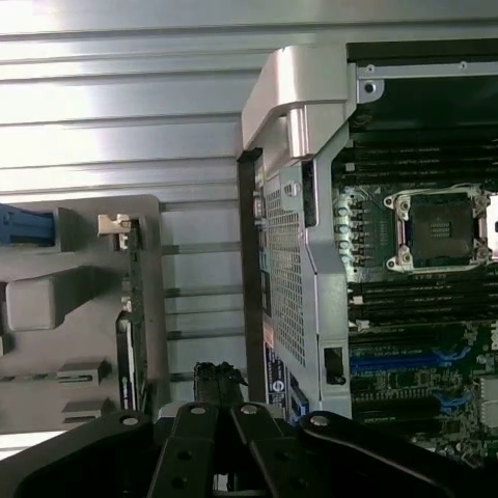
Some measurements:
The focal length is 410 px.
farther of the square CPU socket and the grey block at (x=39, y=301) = The square CPU socket.
